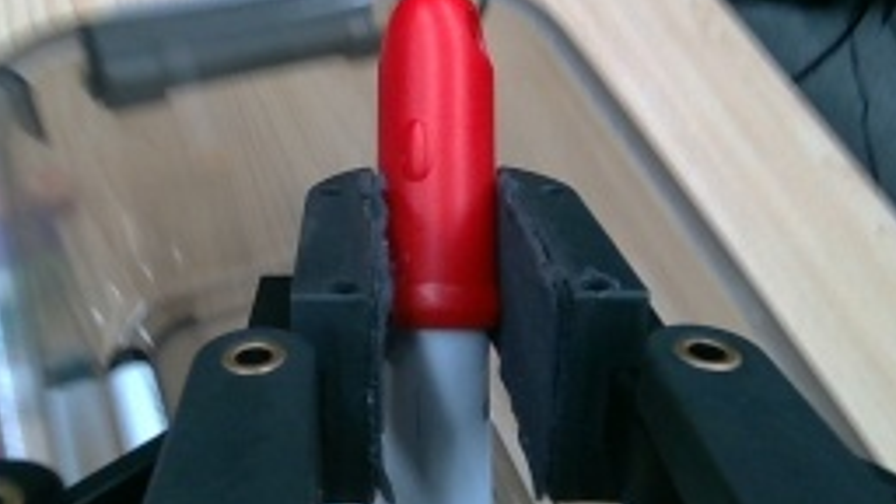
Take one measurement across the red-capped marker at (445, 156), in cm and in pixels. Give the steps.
Real size ≈ 1.8 cm
Edge pixels: (379, 158), (495, 156)
Size in the image = sqrt((495 - 379)^2 + (158 - 156)^2) = 116 px
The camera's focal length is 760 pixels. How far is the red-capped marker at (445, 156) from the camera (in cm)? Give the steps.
Depth = focal length * real size / size in the image = 760 * 1.8 / 116 = 11.8 cm
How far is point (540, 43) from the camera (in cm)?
22.1
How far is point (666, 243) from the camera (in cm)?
19.8
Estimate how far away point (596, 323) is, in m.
0.074
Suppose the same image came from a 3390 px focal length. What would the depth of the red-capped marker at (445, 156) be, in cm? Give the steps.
Depth = focal length * real size / size in the image = 3390 * 1.8 / 116 = 52.6 cm
